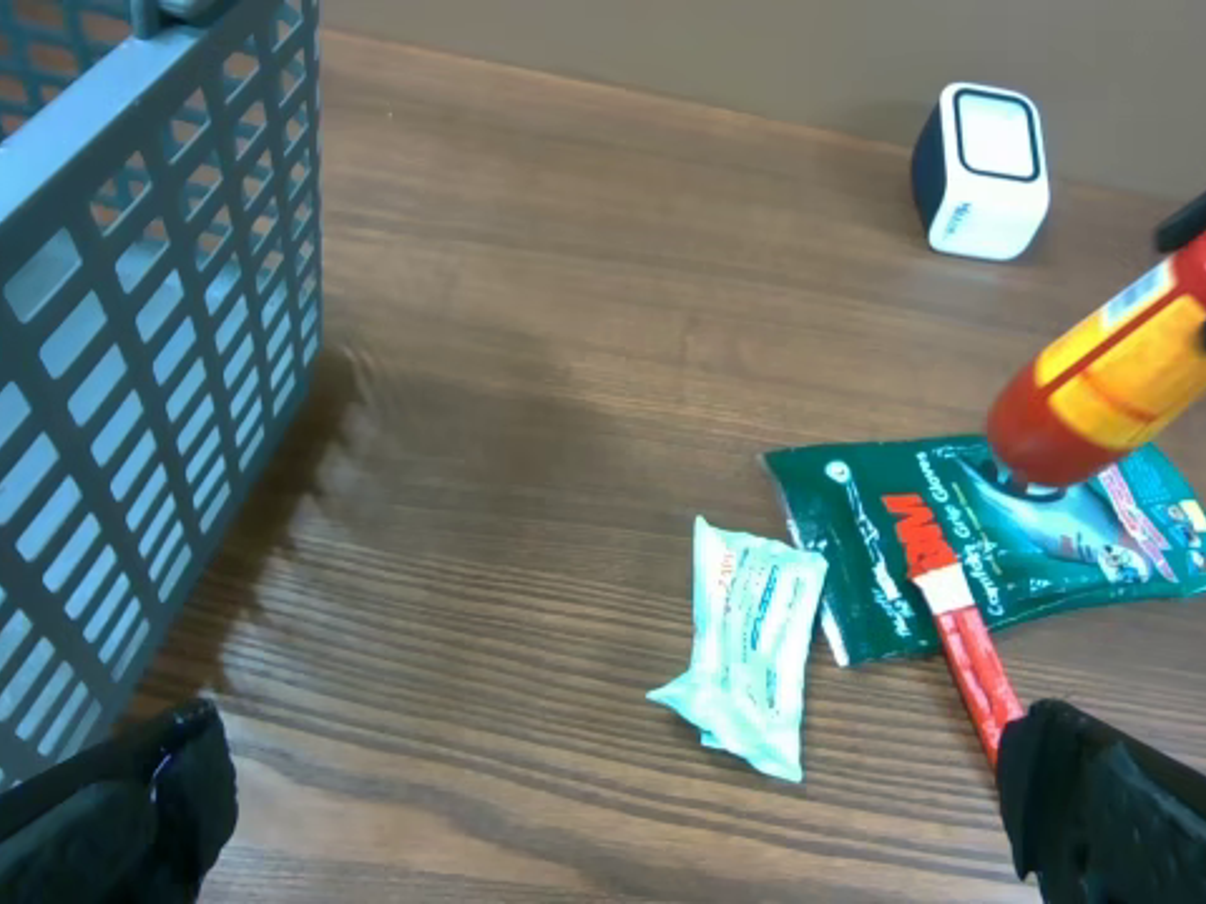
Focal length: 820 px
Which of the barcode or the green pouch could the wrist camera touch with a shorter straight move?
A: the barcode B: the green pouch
A: the barcode
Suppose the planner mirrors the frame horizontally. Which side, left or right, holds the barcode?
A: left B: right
A: left
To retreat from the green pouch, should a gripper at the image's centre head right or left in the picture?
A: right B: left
B: left
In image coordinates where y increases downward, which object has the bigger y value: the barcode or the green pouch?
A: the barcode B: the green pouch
B: the green pouch
